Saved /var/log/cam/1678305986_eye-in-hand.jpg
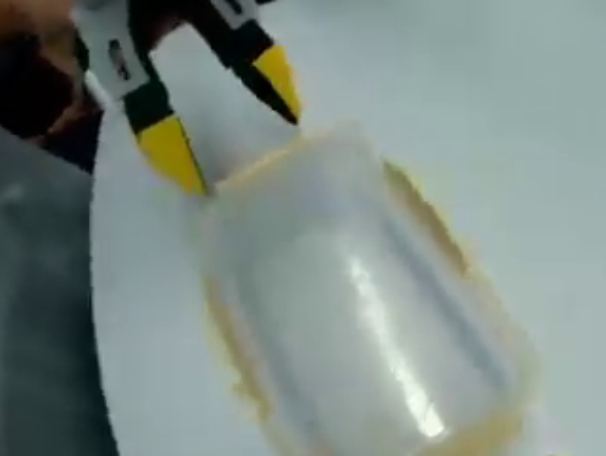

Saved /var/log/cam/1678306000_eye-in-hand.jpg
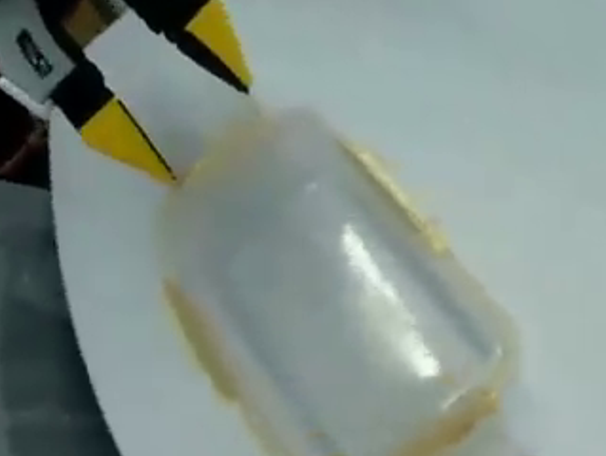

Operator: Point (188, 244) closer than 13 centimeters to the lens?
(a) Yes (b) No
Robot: (b) No
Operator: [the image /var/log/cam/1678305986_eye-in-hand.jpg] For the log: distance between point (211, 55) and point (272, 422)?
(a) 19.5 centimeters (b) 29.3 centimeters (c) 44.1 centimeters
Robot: (c) 44.1 centimeters
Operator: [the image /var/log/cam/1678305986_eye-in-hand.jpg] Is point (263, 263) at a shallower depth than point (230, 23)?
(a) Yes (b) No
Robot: (b) No
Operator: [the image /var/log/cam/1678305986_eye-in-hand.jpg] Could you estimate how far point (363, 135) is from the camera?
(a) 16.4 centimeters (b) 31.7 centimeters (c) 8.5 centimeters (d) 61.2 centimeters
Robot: (b) 31.7 centimeters
